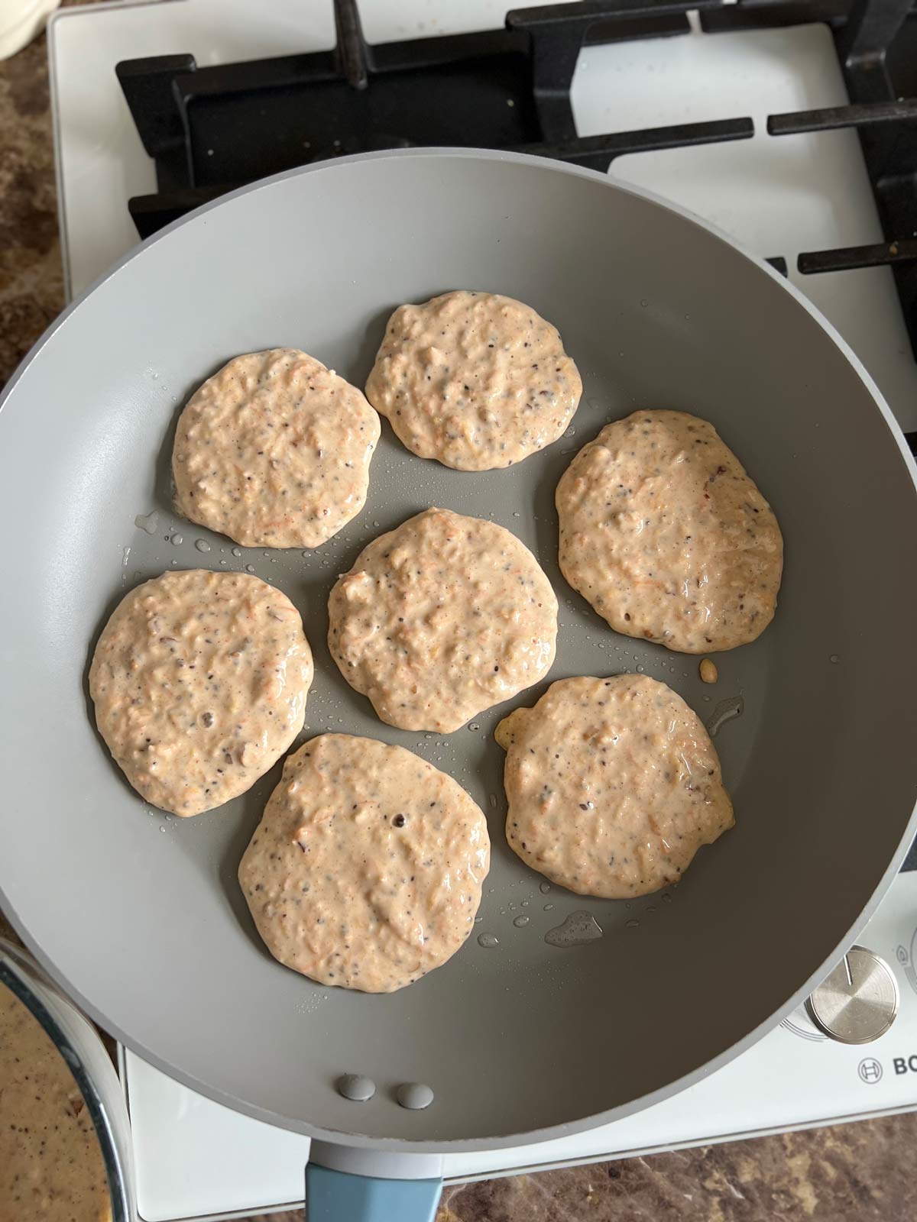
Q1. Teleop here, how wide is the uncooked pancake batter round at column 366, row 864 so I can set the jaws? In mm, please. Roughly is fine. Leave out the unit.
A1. 94

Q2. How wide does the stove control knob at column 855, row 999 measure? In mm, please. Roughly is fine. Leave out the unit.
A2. 33

